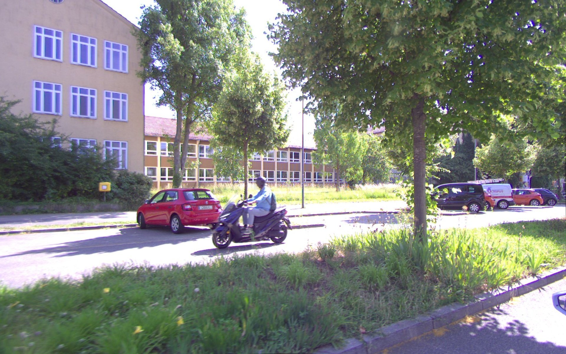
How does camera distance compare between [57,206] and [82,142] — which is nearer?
[57,206]

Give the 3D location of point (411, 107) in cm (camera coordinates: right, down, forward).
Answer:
(214, -117, 491)

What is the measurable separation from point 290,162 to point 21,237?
46.8m

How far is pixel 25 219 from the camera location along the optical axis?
40.9 ft

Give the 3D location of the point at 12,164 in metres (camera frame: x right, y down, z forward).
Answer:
(-12.93, -0.67, 13.75)

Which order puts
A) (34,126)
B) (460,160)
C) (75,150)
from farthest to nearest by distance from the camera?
1. (460,160)
2. (75,150)
3. (34,126)

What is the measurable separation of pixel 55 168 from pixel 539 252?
19108 millimetres

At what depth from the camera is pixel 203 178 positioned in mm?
45626

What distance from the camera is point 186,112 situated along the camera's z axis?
24.5m

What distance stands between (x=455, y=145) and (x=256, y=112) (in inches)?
1877

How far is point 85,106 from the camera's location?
68.3 ft

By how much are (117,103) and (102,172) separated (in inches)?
294

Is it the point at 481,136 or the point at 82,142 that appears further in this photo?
the point at 82,142

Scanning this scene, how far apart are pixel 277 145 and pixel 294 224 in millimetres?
5294

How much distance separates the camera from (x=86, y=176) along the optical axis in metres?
15.8

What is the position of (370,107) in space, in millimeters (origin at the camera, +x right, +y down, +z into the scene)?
(1427, -1148, 4818)

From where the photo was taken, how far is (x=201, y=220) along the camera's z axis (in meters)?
9.54

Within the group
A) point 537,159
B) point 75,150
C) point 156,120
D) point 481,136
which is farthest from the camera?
point 156,120

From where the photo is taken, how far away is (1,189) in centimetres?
1375

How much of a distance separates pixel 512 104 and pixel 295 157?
51.7 m

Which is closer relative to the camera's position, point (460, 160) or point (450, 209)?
point (450, 209)

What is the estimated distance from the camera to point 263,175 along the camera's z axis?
51.5 meters

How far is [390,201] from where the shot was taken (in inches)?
962
